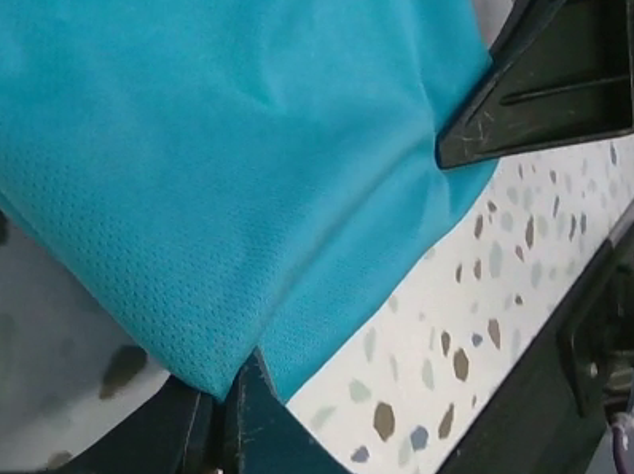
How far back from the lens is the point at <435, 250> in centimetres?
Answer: 30.7 cm
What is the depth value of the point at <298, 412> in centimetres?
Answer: 23.0 cm
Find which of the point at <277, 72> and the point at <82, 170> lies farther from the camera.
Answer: the point at <277, 72>
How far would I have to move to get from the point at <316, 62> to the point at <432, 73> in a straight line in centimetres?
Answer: 7.0 cm
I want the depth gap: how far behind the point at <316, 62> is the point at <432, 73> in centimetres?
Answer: 4.9 cm
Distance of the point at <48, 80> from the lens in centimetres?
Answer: 14.3 cm
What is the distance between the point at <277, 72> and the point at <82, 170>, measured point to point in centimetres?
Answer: 9.0 cm
